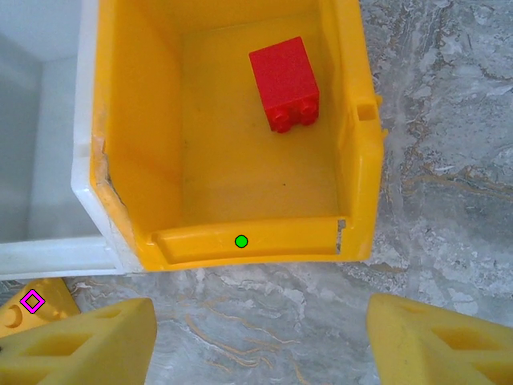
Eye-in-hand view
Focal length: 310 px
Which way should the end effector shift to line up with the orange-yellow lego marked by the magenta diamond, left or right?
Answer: left
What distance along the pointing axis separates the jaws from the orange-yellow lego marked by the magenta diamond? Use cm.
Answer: approx. 7.3 cm
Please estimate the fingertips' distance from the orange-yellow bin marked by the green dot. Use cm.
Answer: approx. 6.6 cm
